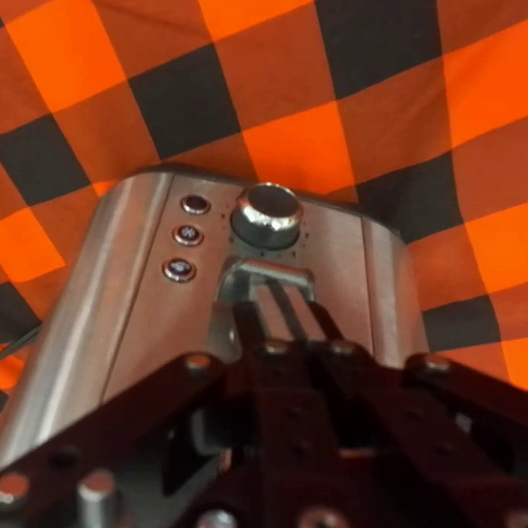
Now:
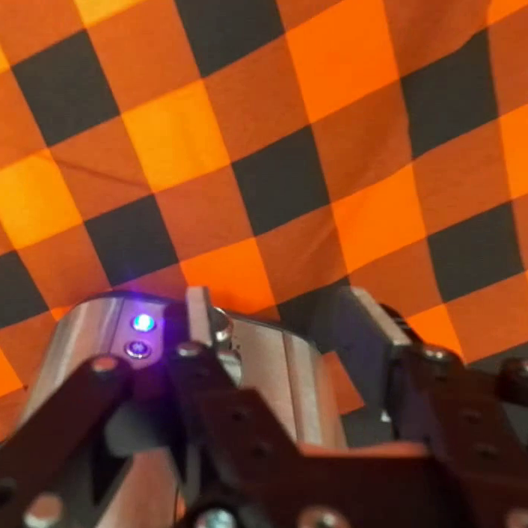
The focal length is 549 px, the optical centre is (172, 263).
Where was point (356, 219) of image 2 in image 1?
[474, 77]
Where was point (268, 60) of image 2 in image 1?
out of view
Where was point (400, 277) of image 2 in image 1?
[519, 154]
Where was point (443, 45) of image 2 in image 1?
out of view
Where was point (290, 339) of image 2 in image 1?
[370, 227]
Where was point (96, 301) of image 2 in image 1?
[143, 176]
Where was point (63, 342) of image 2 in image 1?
[105, 223]
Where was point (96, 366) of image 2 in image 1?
on the gripper
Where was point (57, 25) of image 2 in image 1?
out of view
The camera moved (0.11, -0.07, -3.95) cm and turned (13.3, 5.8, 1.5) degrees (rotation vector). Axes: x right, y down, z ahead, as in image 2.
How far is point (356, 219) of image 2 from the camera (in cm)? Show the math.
Same point in image 1: (474, 77)
Lens distortion: small
Corrected for the turn = (474, 77) rotated by (-13.3, -5.8, -1.5) degrees = (390, 210)
Disparity in x = 390 - 356 = 34 px
Pixels from centre = 390 - 172 = 218 px
Depth = (focal length * move right - pixels from centre * move ahead) / disparity = (549 * 0.11 - 218 * (-3.95)) / 34 = (60.39 - (-861.1)) / 34 = 921.49 / 34 = 27.1 cm
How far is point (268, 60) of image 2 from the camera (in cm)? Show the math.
Same point in image 1: out of view, so can't triangulate
Depth by eye ≈ 25.1 cm
